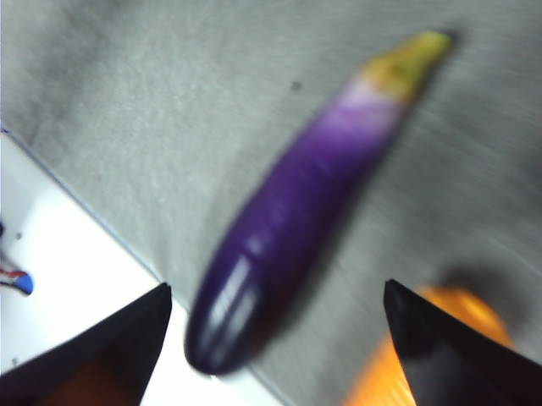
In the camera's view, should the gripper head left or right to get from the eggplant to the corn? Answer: right
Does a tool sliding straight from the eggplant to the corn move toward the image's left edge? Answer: no
